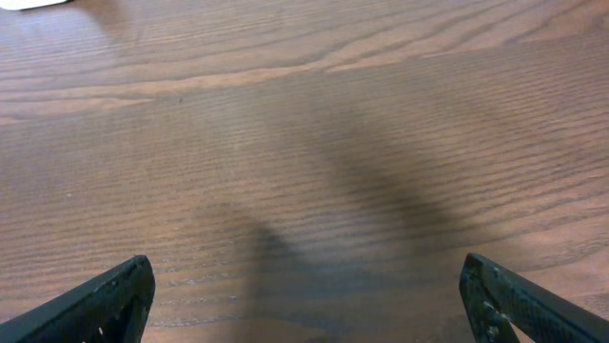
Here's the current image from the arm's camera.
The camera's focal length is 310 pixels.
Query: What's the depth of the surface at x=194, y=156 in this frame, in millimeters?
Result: The range from the camera to the surface at x=194, y=156 is 210 mm.
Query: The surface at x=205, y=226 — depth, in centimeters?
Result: From where the picture was taken, the surface at x=205, y=226 is about 18.1 cm away.
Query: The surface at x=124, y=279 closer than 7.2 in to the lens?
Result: yes
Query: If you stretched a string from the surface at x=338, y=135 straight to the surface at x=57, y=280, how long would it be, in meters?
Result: The distance from the surface at x=338, y=135 to the surface at x=57, y=280 is 0.186 m.
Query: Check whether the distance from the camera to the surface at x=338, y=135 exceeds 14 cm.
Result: yes
